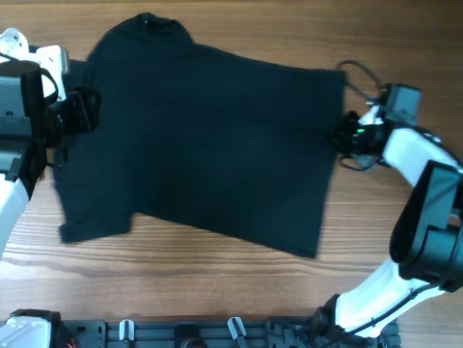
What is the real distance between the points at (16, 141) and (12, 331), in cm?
25.9
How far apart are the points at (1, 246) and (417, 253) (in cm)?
45.9
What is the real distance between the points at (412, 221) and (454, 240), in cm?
4.5
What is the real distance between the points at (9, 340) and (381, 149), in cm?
61.3
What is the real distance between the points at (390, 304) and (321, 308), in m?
0.152
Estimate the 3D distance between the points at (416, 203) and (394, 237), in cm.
5.2
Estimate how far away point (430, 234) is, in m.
0.484
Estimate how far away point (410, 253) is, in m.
0.486
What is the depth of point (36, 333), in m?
0.636
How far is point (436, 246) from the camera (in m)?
0.481
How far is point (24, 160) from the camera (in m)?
0.518
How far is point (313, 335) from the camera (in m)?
0.729
